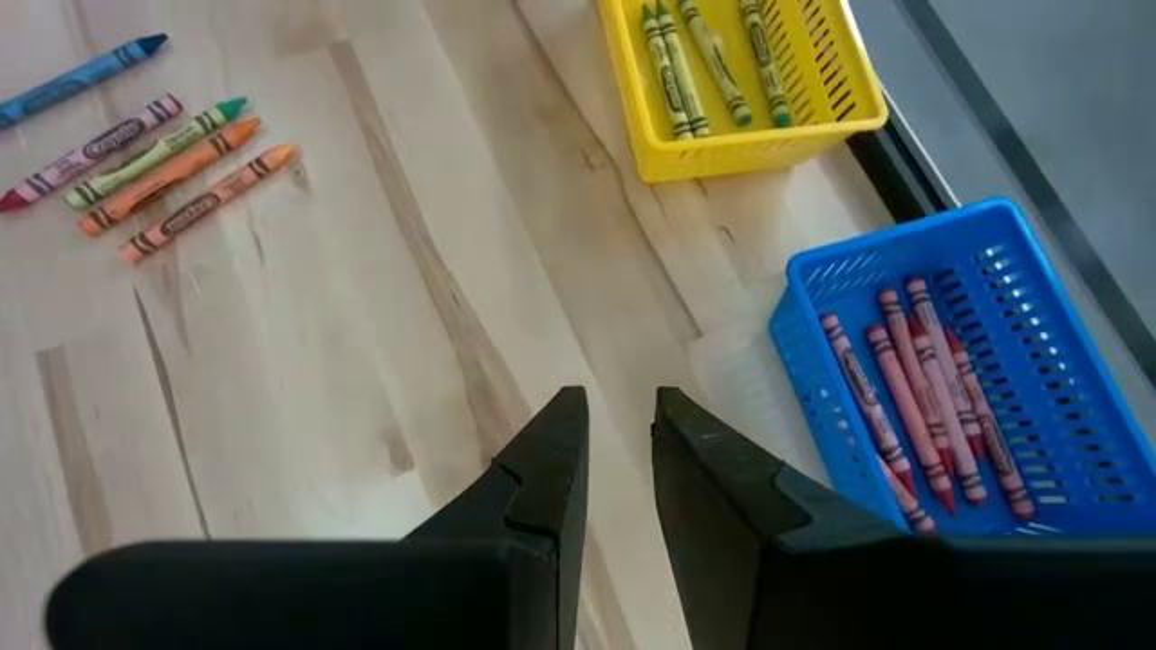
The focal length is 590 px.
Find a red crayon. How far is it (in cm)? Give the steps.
Position in the image: (876, 334)
Opposite edges: (873, 325), (953, 513)
Apparent span = √((953 − 873)² + (513 − 325)²) = 204 px
True span ≈ 9.1 cm
Depth = focal length × true span / apparent span = 590 × 9.1 / 204 = 26.3 cm
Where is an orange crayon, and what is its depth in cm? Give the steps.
Position in the image: (271, 161)
Opposite edges: (123, 257), (294, 146)
Apparent span = √((294 − 123)² + (257 − 146)²) = 204 px
True span ≈ 9.1 cm
Depth = focal length × true span / apparent span = 590 × 9.1 / 204 = 26.3 cm
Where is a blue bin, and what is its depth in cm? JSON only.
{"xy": [1077, 441], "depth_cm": 24.6}
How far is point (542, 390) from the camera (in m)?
0.268
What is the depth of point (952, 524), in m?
0.264
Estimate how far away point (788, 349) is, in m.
0.268
